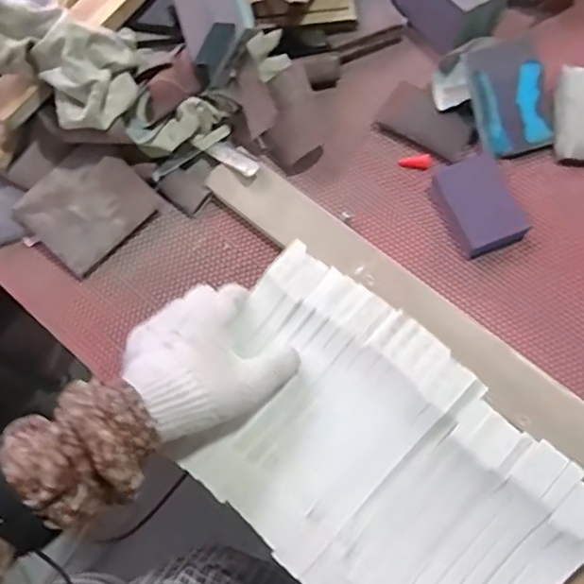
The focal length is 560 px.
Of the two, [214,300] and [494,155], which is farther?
[494,155]

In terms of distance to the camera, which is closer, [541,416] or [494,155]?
[541,416]

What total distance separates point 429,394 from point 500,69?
0.385m

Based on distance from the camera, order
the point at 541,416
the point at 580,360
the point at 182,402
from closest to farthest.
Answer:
1. the point at 182,402
2. the point at 541,416
3. the point at 580,360

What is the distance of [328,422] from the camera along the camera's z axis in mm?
430

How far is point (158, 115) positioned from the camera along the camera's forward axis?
62.6cm

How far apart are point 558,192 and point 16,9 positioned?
1.896ft

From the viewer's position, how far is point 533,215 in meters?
0.612

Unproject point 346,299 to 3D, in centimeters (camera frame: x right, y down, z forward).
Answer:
(4.3, 0.6, 44.4)

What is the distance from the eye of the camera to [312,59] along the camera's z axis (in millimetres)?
666

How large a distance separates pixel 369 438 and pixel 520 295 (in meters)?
0.280

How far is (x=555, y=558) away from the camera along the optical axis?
1.308 feet

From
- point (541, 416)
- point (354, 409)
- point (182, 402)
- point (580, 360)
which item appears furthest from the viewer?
point (580, 360)

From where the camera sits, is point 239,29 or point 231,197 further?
point 231,197

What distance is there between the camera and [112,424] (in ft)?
1.155

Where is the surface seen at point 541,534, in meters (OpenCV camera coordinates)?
(0.178, 0.173, 0.400)

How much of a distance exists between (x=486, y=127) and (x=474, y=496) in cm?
40.2

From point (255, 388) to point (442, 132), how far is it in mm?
398

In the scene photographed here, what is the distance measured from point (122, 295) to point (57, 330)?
0.076 metres

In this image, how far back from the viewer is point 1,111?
0.577 meters

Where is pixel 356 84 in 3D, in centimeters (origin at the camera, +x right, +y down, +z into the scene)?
(7.9, -25.3, 68.4)

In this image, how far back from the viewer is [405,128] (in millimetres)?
648

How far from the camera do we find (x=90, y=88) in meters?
0.546
